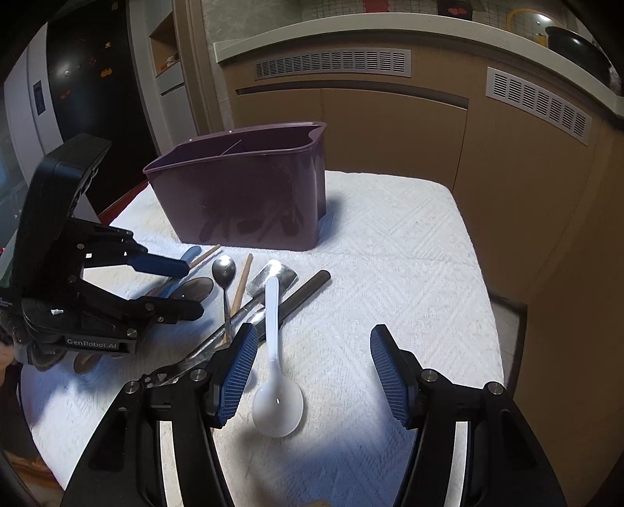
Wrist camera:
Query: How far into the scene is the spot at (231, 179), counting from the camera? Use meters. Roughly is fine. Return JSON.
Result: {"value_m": 0.18}
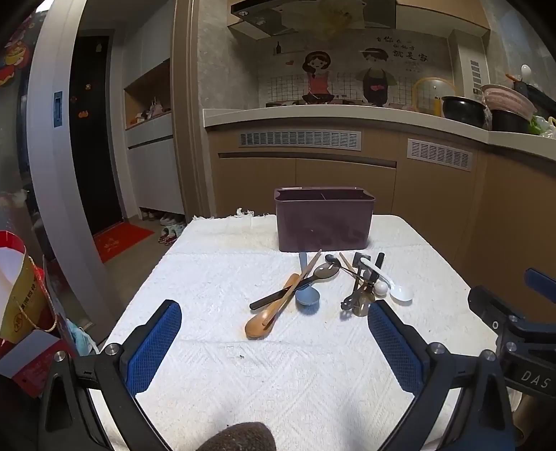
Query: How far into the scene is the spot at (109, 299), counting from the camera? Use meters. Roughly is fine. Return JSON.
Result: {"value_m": 0.74}
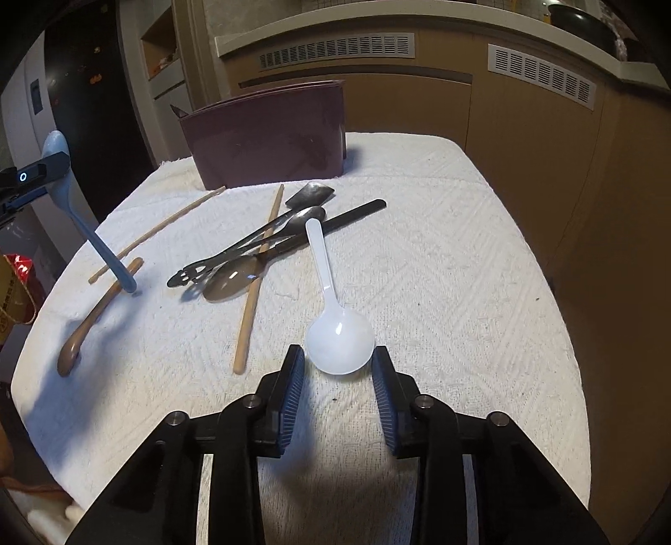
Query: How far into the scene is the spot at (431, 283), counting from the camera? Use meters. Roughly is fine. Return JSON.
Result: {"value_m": 0.16}
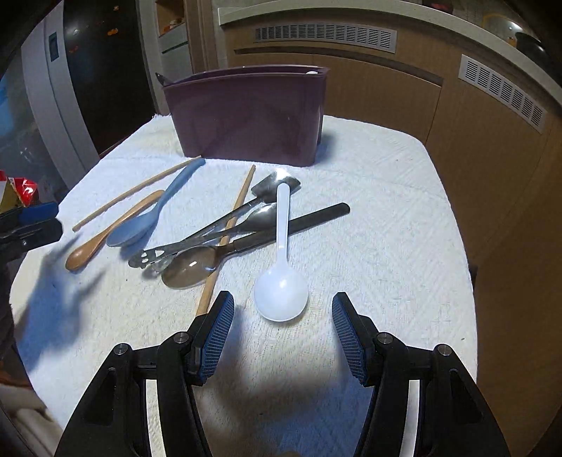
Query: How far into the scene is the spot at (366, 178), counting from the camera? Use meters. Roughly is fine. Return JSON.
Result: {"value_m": 0.21}
